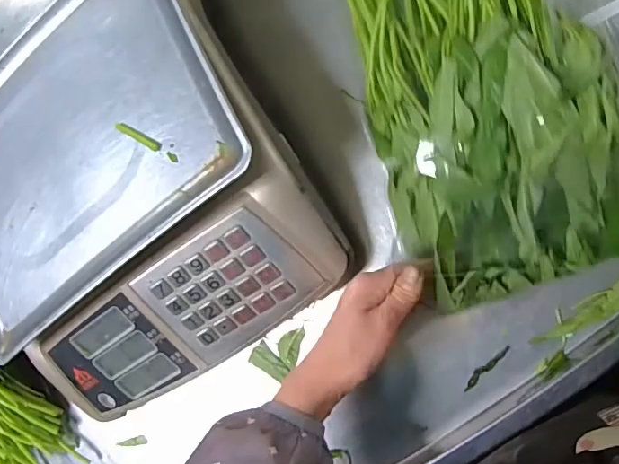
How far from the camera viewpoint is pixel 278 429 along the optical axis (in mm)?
339

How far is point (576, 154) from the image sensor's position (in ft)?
1.198

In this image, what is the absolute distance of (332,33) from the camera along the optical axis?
46.2 cm

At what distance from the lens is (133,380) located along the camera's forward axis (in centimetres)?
49.7

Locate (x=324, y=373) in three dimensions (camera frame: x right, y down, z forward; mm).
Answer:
(8, 94, 362)

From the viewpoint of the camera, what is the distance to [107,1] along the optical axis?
0.417 m

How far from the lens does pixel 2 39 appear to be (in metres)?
0.614

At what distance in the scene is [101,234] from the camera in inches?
16.32

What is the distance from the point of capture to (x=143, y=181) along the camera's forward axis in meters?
0.406

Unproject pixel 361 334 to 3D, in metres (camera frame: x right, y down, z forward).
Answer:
(0.033, 0.068, 0.362)

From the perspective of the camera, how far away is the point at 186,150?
1.288ft

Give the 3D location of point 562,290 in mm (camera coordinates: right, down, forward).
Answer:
(208, 51, 424)
